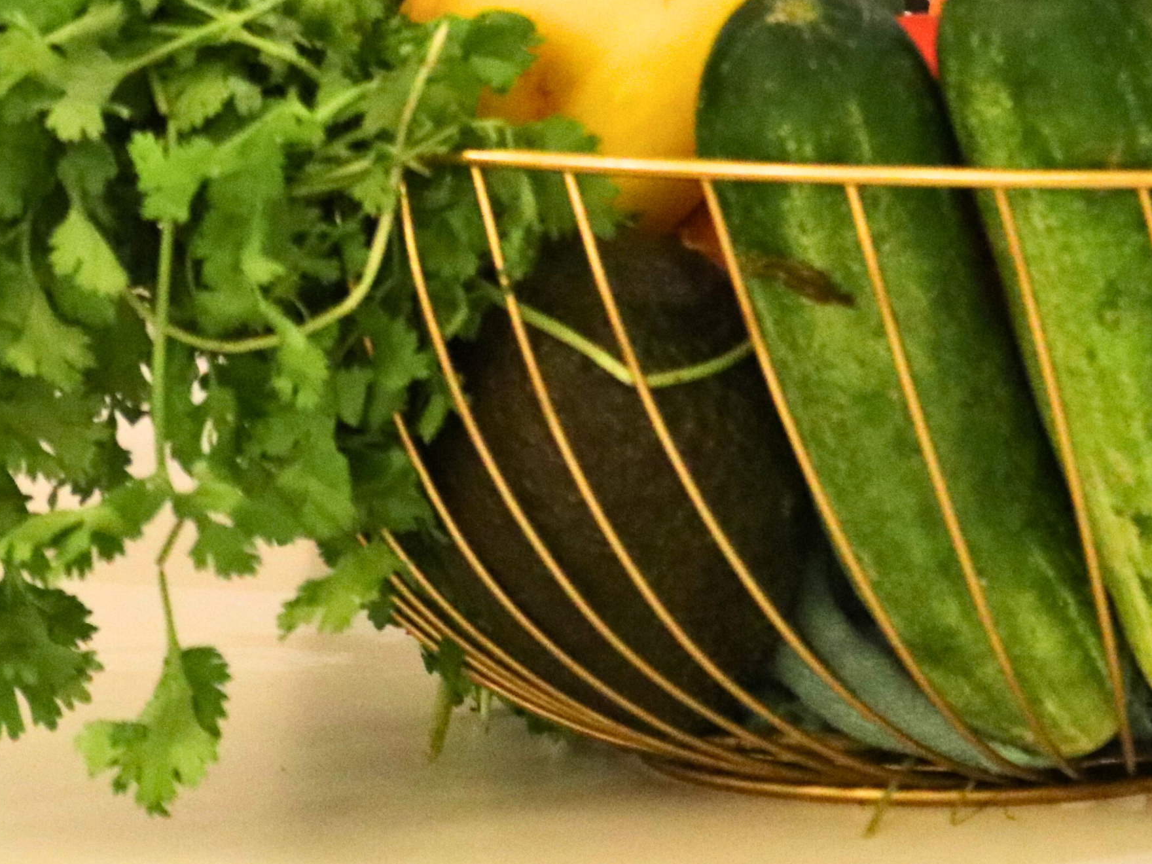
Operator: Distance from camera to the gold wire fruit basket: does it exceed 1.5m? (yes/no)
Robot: No.
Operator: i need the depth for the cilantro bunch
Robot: 0.832m.
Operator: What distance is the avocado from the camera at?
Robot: 0.864m.
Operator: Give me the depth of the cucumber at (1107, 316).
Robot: 0.845m.
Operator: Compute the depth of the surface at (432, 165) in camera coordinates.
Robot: 0.859m.
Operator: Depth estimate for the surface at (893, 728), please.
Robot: 0.892m.
